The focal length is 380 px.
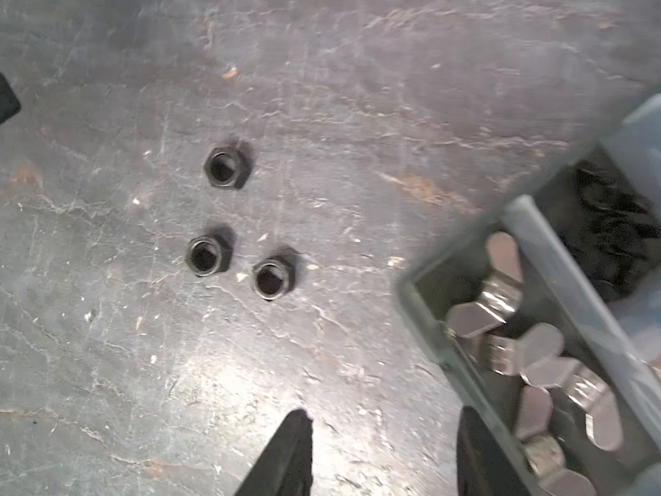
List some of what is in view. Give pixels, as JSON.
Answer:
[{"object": "grey organizer box", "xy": [451, 371]}]

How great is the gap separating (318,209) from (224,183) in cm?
5.3

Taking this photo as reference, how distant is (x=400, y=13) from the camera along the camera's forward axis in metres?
0.208

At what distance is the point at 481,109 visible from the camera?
198mm

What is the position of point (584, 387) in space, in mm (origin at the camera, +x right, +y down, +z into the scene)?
(121, 62, 169)

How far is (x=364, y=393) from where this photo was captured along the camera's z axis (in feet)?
0.698

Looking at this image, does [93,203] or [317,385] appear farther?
[93,203]

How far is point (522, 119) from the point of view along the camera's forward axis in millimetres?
193

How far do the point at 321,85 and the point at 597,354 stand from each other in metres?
0.200

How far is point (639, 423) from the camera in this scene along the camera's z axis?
0.178 meters

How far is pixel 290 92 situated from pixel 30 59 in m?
0.169

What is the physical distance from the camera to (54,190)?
0.839 feet

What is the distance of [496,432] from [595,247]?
0.102 meters

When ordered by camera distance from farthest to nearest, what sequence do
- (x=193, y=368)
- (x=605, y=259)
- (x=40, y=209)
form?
(x=40, y=209)
(x=193, y=368)
(x=605, y=259)

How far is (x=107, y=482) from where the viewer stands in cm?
24.6

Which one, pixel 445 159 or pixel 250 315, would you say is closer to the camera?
pixel 445 159

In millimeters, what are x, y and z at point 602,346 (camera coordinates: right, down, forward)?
(125, 42, 160)

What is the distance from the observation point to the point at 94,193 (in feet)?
0.819
